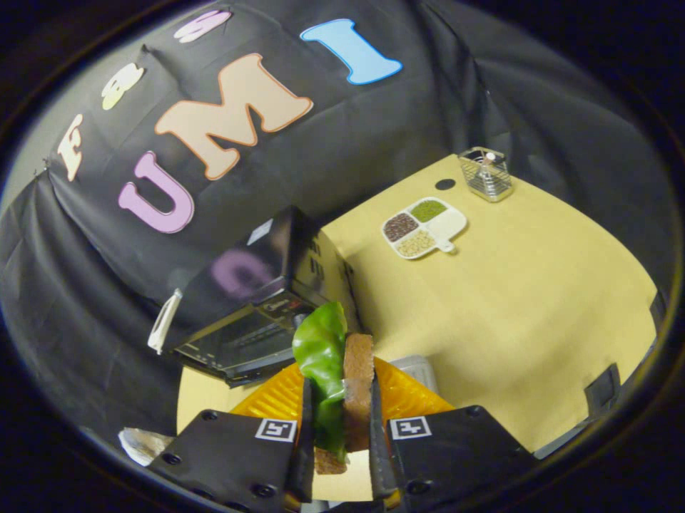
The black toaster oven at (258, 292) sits 0.236 m from the camera.
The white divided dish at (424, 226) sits 0.443 m from the camera.
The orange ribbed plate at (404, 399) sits 0.081 m from the camera.
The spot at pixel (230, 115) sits 0.444 m from the camera.
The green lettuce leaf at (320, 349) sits 0.110 m from the camera.
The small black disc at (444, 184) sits 0.518 m from the camera.
